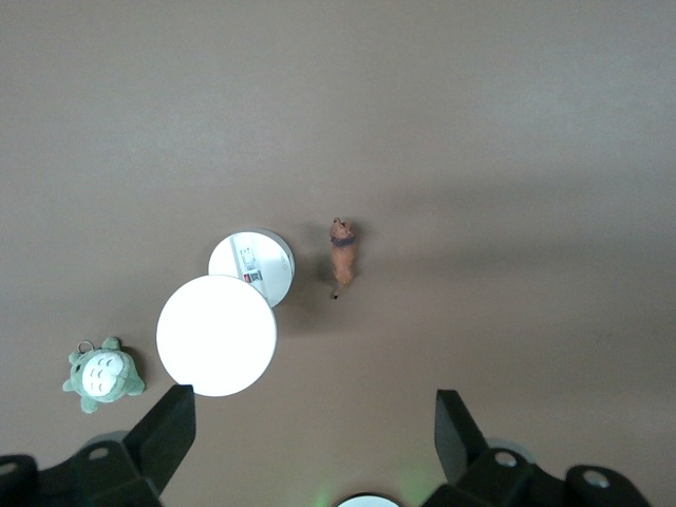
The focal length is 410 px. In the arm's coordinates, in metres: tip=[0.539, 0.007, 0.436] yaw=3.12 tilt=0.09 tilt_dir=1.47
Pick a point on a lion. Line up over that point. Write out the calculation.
Lion: at (343, 247)
Where the gripper would land: (335, 255)
Offset right in the picture: about 0.012 m
Offset up in the picture: about 0.010 m
Picture right, in the arm's axes = (cos(yaw), sin(yaw)) = (cos(3.12), sin(3.12)) = (-1.000, 0.022)
Picture up, in the arm's axes = (-sin(yaw), cos(yaw)) = (-0.022, -1.000)
Move = offset right * picture right + offset up * picture up = 0.012 * (-1.000, 0.022) + 0.010 * (-0.022, -1.000) = (-0.012, -0.010) m
Target = tip + move = (0.539, 0.007) + (-0.012, -0.010) = (0.527, -0.003) m
Length of the move = sqrt((-0.012)^2 + (-0.010)^2) = 0.016 m
Lined up before moving (within 0.02 m)? 0.016 < 0.02, so yes
